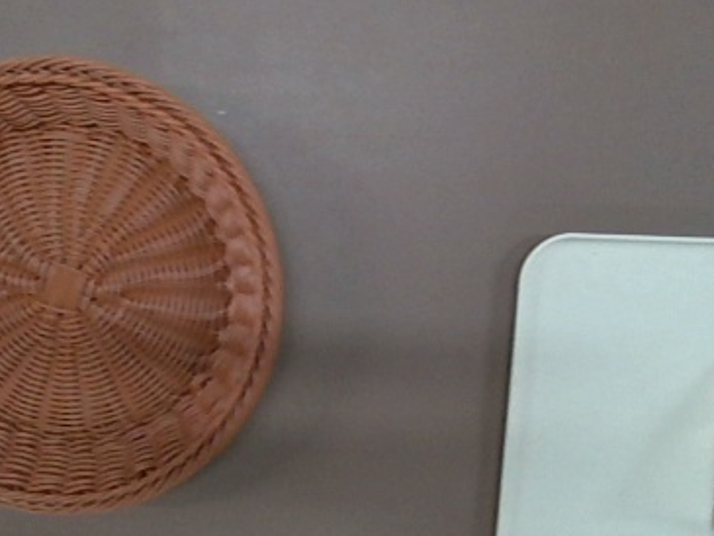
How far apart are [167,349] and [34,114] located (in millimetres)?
178

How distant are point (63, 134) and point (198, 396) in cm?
19.8

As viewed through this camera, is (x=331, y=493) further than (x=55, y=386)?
Yes

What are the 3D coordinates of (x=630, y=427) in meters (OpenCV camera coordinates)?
(0.196, 0.116, 0.568)

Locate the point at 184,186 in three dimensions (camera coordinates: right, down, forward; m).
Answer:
(-0.116, -0.054, 0.504)

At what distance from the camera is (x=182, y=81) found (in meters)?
0.509

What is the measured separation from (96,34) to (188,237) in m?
0.149

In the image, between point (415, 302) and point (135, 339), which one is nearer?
point (135, 339)

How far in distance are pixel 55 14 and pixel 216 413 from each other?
0.941 ft

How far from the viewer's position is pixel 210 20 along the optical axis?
19.98 inches

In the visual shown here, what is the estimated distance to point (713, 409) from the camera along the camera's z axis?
1.882 feet

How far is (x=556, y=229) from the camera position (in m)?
0.549

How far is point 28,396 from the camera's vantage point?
1.657 ft

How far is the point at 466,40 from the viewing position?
0.528 m

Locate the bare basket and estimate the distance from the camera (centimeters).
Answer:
(55,284), 49.7 centimeters

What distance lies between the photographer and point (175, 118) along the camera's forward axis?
0.456 metres

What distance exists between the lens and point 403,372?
0.547 m

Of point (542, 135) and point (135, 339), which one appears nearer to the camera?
point (135, 339)
